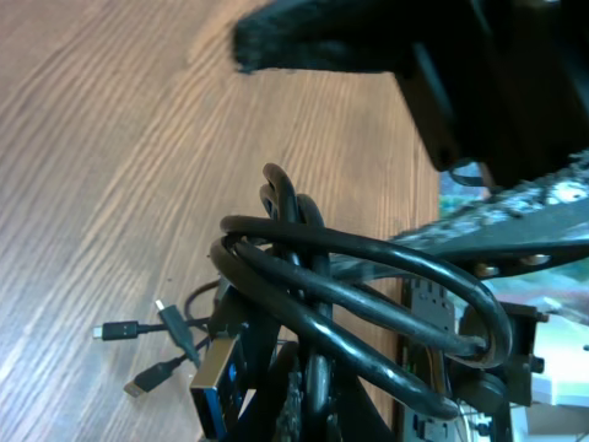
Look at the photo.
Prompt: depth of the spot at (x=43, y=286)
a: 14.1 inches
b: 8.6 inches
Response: a

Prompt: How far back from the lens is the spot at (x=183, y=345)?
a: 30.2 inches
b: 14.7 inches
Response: b

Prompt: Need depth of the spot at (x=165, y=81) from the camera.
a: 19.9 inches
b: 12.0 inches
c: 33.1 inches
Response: a

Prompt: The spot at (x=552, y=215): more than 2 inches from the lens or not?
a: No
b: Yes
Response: b

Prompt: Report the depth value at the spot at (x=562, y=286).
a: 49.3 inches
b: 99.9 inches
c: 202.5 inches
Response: a

